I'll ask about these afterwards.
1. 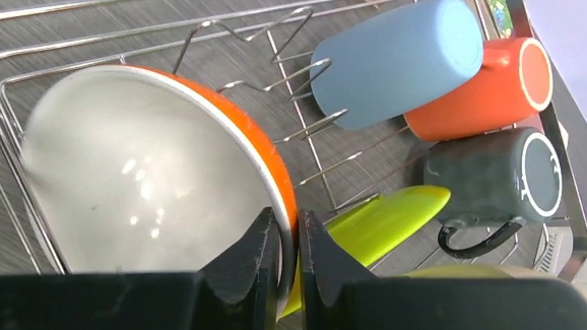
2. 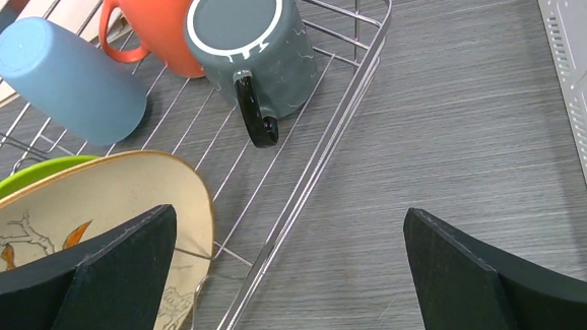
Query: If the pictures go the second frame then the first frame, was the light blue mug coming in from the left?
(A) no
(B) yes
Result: B
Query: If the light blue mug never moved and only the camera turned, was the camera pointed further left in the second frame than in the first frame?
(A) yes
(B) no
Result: B
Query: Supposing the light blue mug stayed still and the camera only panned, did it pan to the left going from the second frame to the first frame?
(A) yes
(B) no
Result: A
